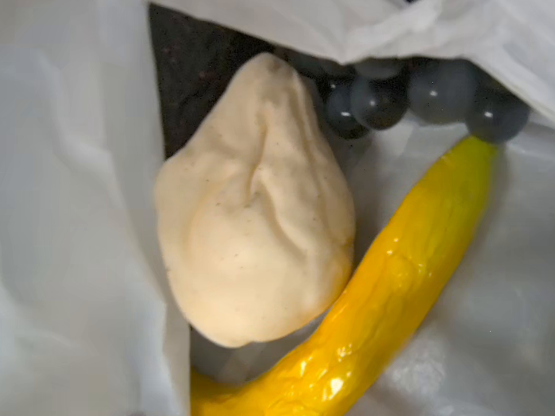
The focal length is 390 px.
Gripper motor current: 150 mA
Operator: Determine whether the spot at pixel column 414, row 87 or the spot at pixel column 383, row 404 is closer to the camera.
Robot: spot at pixel column 414, row 87
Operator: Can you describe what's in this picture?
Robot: A pale, lumpy pear-shaped object, a glossy yellow banana-like fruit and a cluster of dark round grapes lie among whitish plastic-looking sheeting.
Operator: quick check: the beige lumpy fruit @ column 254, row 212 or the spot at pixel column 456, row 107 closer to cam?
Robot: spot at pixel column 456, row 107
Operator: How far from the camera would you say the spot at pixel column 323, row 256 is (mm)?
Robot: 125
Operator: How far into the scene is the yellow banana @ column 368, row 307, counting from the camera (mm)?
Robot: 121
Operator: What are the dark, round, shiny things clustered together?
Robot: They look like a bunch of dark grapes, possibly artificial ones.
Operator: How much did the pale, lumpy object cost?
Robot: I can't tell its price from a photo.
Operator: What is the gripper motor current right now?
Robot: The gripper motor current is 150 mA.
